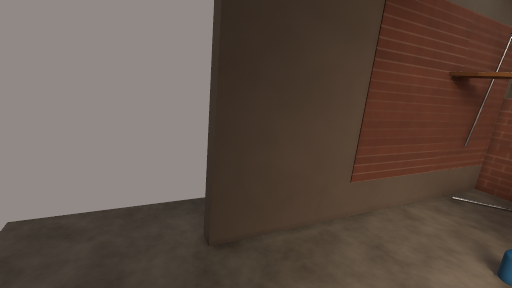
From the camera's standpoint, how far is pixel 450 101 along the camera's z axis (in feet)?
7.431

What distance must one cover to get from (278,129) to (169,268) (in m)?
0.968

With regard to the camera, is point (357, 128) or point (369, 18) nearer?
point (369, 18)

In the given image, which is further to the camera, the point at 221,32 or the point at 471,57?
the point at 471,57

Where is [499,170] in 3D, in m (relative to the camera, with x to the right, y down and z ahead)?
(2.643, 0.288, 2.761)

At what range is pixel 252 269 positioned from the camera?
1380 mm

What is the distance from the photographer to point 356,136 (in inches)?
73.14

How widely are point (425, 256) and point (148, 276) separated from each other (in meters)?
1.663

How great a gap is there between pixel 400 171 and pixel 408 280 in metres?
1.030

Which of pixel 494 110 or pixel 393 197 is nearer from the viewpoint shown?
pixel 393 197

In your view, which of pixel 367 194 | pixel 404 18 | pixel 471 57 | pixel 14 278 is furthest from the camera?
pixel 471 57

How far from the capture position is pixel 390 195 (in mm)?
2242

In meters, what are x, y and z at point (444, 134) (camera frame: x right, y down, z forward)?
(1.749, -0.088, 2.360)

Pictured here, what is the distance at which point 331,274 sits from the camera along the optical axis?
1.397 m

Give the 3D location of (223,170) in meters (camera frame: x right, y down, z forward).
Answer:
(-0.185, 0.150, 1.445)

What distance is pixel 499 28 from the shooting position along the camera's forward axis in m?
2.315

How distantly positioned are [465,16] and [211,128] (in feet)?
7.361

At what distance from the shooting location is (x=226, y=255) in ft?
4.823

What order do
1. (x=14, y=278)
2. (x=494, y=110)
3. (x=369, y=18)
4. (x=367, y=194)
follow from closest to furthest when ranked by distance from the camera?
(x=14, y=278) → (x=369, y=18) → (x=367, y=194) → (x=494, y=110)

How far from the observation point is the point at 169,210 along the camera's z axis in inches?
74.52

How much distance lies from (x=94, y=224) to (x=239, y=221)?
943 mm

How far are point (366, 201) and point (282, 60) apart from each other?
1.395 m

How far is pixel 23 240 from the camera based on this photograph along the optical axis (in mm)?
1439
